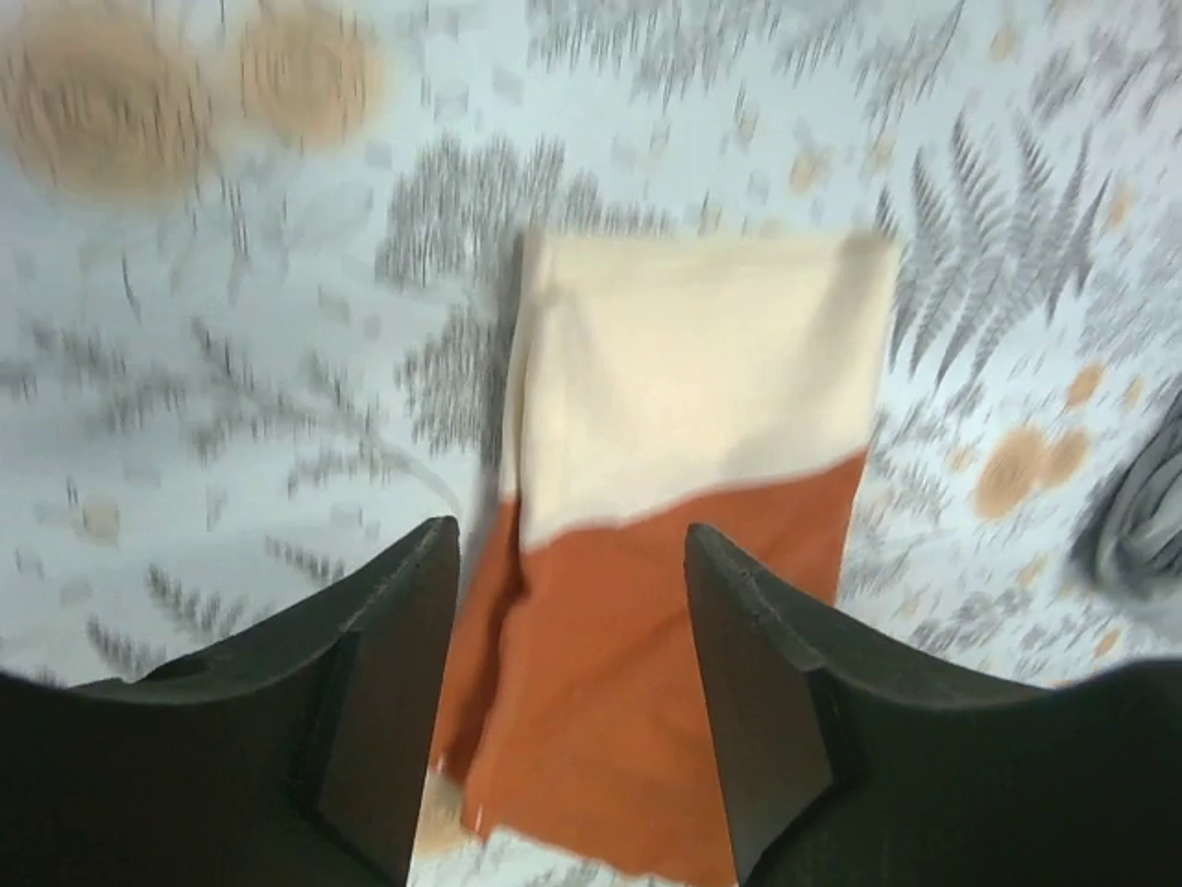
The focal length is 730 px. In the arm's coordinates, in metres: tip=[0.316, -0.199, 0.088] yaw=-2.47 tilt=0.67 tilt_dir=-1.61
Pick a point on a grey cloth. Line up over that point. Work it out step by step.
Grey cloth: at (1131, 544)
Going straight down, the gripper lands at: (459, 429)
Offset right in the image ~ 0.348 m
Offset up in the image ~ -0.112 m
Image right, in the arm's axes = (cos(yaw), sin(yaw)) = (cos(-2.47), sin(-2.47)) = (-0.783, -0.622)
Image up, in the arm's axes = (-sin(yaw), cos(yaw)) = (0.622, -0.783)
Move = offset right * image right + offset up * image up = 0.348 * (-0.783, -0.622) + (-0.112) * (0.622, -0.783) = (-0.342, -0.129) m
Target = tip + move = (0.316, -0.199) + (-0.342, -0.129) = (-0.026, -0.328) m
Distance to move = sqrt((-0.342)**2 + (-0.129)**2) = 0.366 m
Lined up already (within 0.02 m)? 0.366 >= 0.02, so no
